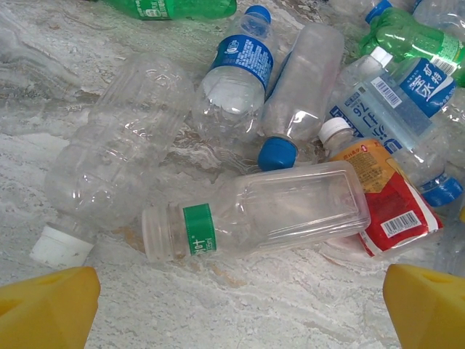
In a frame centered on the white cap at [59, 250] with image x pointing right, is the x coordinate of the blue cap at [278, 153] positive or negative?
Answer: positive
If the white cap at [59, 250] were in the middle of the frame, which direction, right or left, would the camera turn to put the blue cap at [278, 153] there instead?
Answer: right
